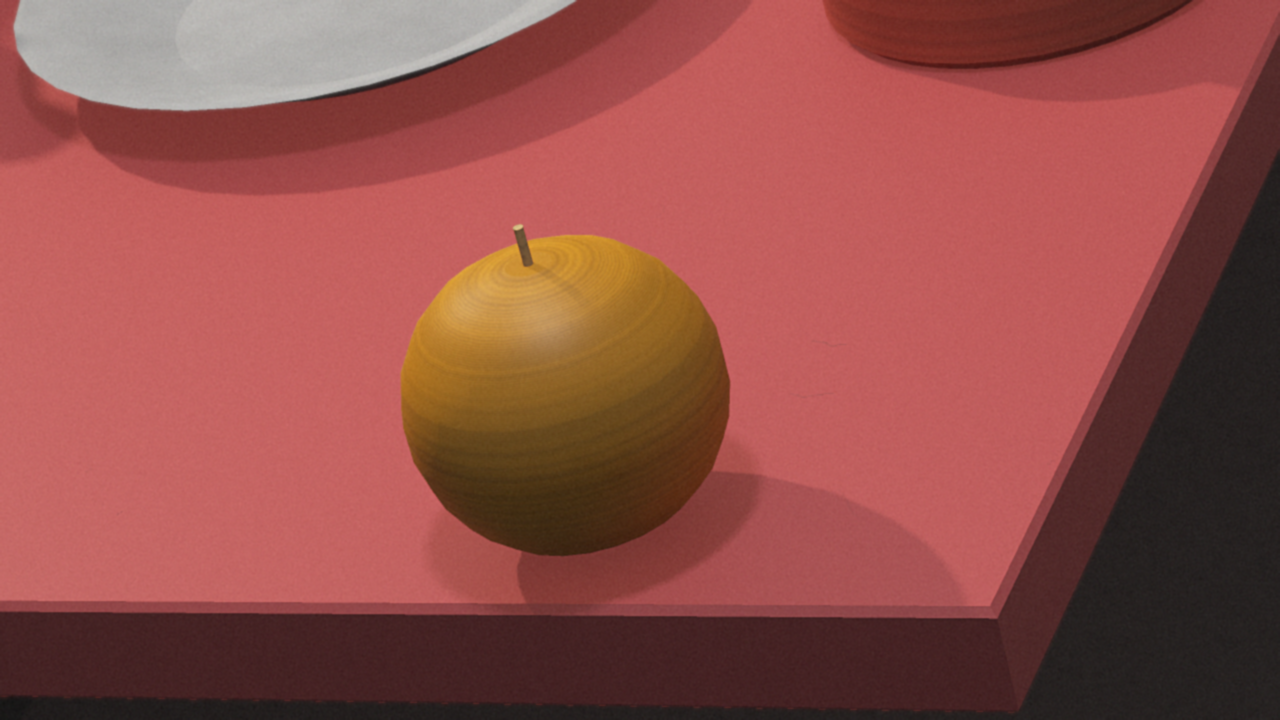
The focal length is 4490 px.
What's nearer the camera in this picture, the point at x=242, y=1 or the point at x=626, y=225?
(A) the point at x=242, y=1
(B) the point at x=626, y=225

B

depth from camera for the point at x=250, y=357
(A) 122 centimeters
(B) 82 centimeters
(C) 55 centimeters
(D) 37 centimeters

A

Tell me the distance from the viewpoint to the point at x=1154, y=382.
(A) 79 centimeters
(B) 114 centimeters

B

what is distance between the point at x=1072, y=7 and the point at x=242, y=1
(A) 14 centimeters
(B) 30 centimeters
(C) 7 centimeters

B

please estimate depth for the point at x=181, y=34
(A) 141 centimeters
(B) 301 centimeters

A

Range to the point at x=379, y=27?
(A) 16 centimeters
(B) 138 centimeters
(C) 33 centimeters
(D) 68 centimeters

B

How far do you reckon the point at x=1154, y=382 is from the point at x=626, y=225?
(A) 11 centimeters
(B) 17 centimeters
(C) 8 centimeters

B

Estimate the distance between the camera and the point at x=1072, y=7.
(A) 49 centimeters
(B) 78 centimeters
(C) 30 centimeters
(D) 125 centimeters

D

